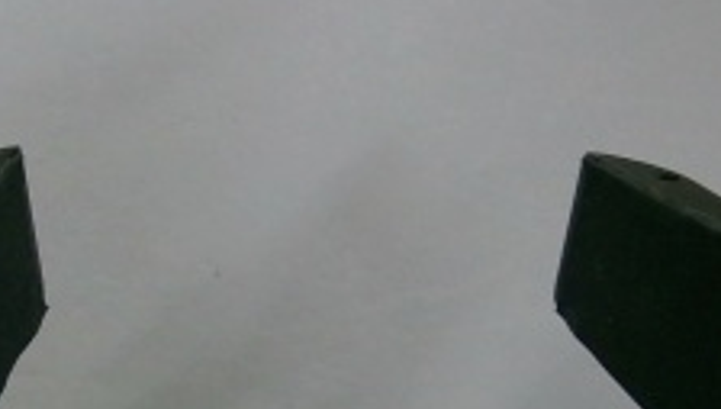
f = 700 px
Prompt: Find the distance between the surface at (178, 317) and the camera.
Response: about 6.0 inches

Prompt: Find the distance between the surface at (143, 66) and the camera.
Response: about 7.1 inches

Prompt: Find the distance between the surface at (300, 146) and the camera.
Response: about 7.0 inches

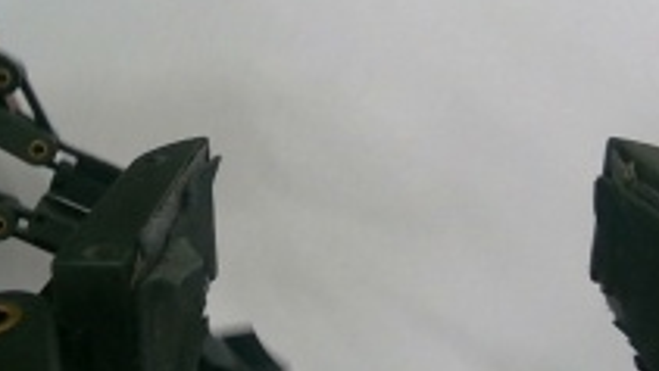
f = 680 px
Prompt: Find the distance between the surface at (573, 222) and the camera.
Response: about 10.0 inches

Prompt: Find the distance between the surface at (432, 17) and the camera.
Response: about 12.6 inches

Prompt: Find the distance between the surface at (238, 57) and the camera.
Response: about 13.3 inches

